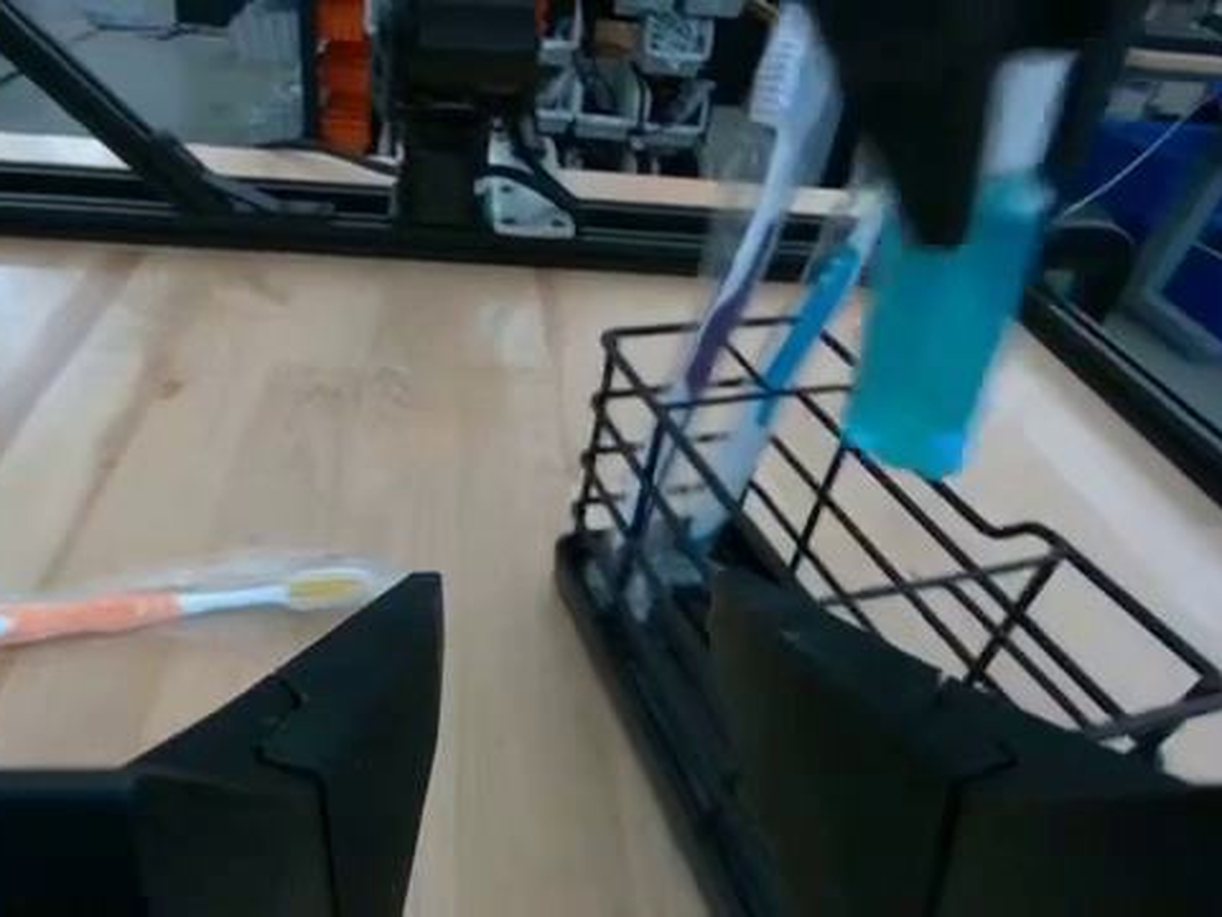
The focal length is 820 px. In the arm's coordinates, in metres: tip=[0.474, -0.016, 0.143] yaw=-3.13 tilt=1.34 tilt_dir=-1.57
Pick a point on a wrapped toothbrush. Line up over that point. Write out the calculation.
Wrapped toothbrush: pixel (64, 625)
Where the gripper would land: below the picture
Error right in the picture ≈ -0.143 m
Error up in the picture ≈ 0.110 m
Picture right, in the arm's axes = (cos(yaw), sin(yaw)) = (cos(-3.13), sin(-3.13)) = (-1.000, -0.012)
Picture up, in the arm's axes = (-sin(yaw), cos(yaw)) = (0.012, -1.000)
Move = error right · picture right + error up · picture up = -0.143 · (-1.000, -0.012) + 0.110 · (0.012, -1.000) = (0.144, -0.108) m
New position = tip + move = (0.474, -0.016) + (0.144, -0.108) = (0.618, -0.124) m
Length of the move = √(0.144² + (-0.108)²) = 0.180 m
Lined up before moving (within 0.02 m)? 0.180 ≥ 0.02, so no
